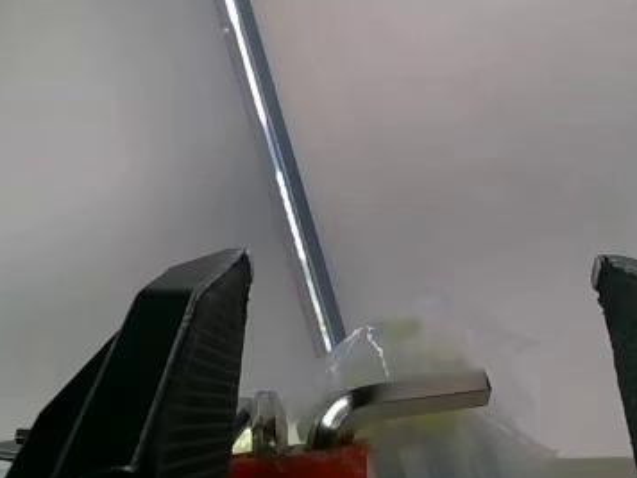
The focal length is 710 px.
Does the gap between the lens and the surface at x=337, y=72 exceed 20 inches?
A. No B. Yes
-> B. Yes
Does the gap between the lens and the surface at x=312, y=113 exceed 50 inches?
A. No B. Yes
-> A. No
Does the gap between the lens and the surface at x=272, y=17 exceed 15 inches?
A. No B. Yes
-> B. Yes
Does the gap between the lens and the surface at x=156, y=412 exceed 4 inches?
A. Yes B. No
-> B. No
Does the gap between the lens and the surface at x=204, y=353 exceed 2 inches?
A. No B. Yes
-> B. Yes
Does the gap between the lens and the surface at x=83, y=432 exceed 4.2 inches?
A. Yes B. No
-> B. No
